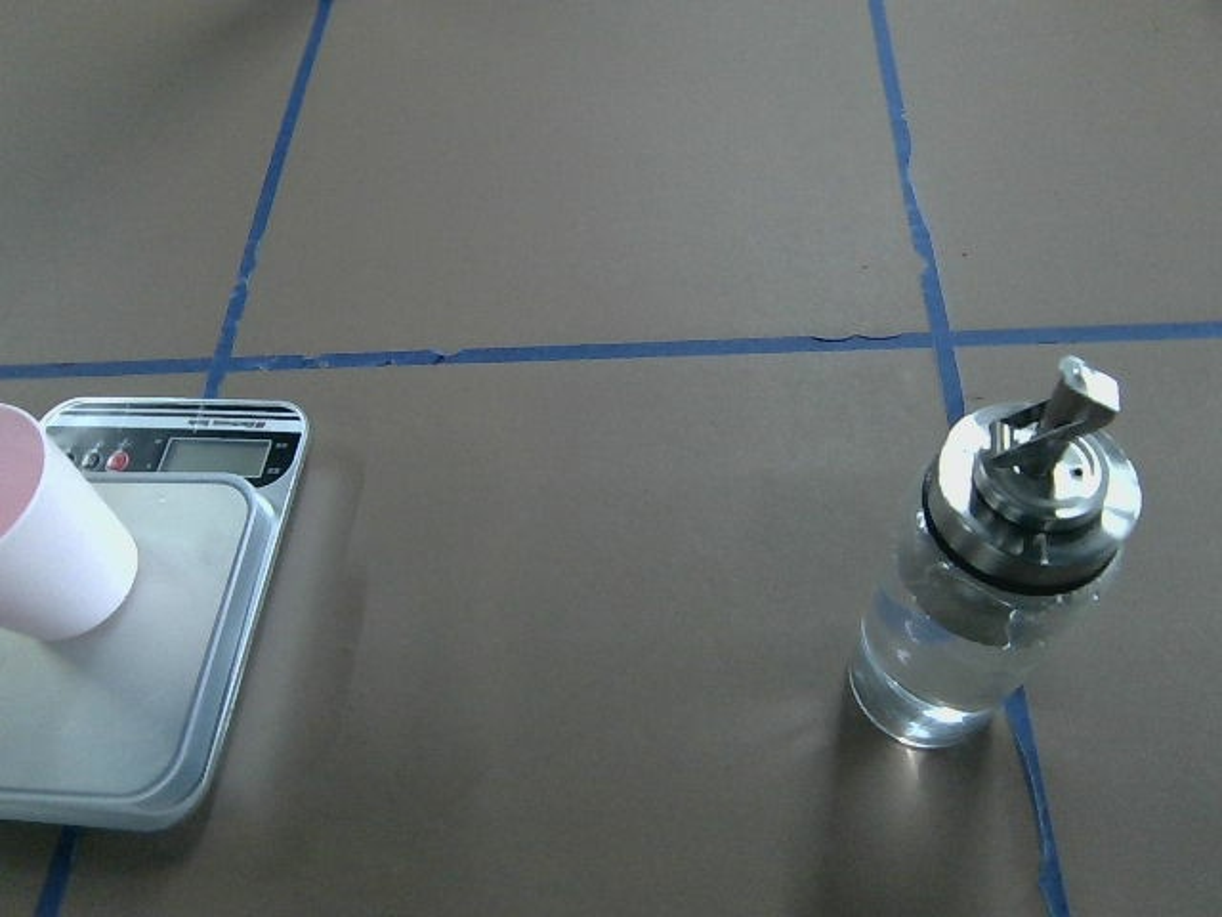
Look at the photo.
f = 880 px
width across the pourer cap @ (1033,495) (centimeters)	5.1
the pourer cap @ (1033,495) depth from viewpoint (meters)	0.224
